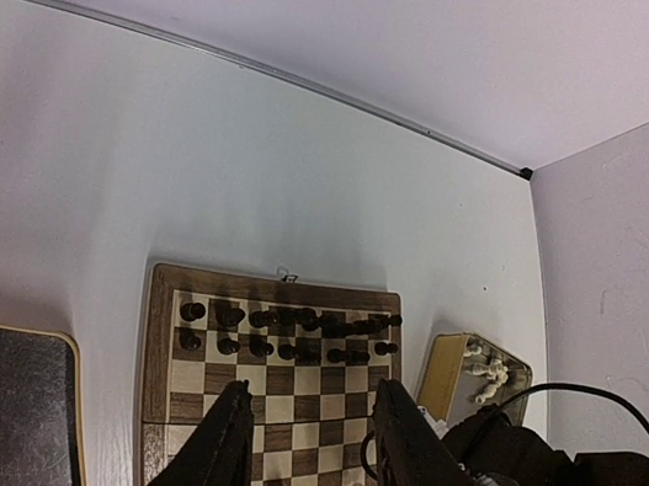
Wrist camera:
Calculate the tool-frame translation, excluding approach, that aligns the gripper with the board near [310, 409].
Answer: The in-plane displacement from the gripper axis to the board near [310, 409] amounts to 0.7 centimeters to the left and 28.0 centimeters down.
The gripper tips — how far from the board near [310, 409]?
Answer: The gap between the jaw tips and the board near [310, 409] is about 33.6 centimeters.
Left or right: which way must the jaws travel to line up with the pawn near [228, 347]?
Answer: With respect to the fingers, the pawn near [228, 347] is located on the left.
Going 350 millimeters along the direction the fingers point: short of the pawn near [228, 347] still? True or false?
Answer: false
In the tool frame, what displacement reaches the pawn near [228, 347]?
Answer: Using the gripper's own axes, the move from the fingertips to the pawn near [228, 347] is 8.0 centimeters to the left, 19.5 centimeters down and 19.3 centimeters forward.
